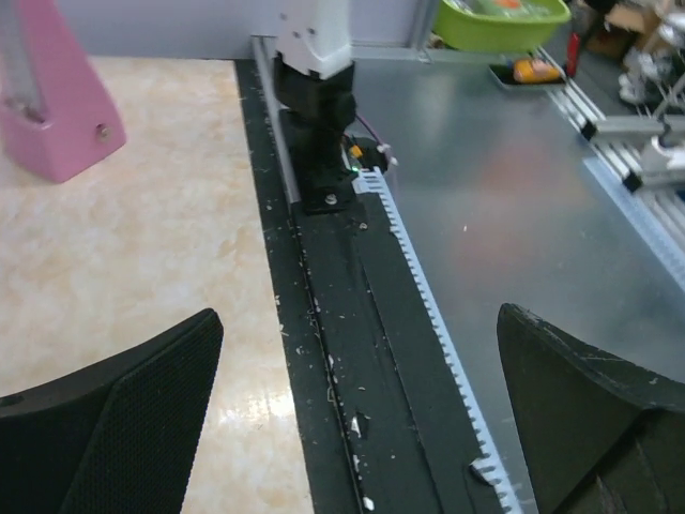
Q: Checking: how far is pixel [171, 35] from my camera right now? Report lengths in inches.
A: 29.3 in.
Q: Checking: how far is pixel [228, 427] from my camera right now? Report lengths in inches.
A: 15.4 in.
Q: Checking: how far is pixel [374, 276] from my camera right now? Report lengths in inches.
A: 19.9 in.
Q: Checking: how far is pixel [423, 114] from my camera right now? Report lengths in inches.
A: 28.3 in.
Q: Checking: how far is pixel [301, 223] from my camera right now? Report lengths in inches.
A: 21.4 in.
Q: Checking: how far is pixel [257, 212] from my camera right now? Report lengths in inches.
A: 21.5 in.
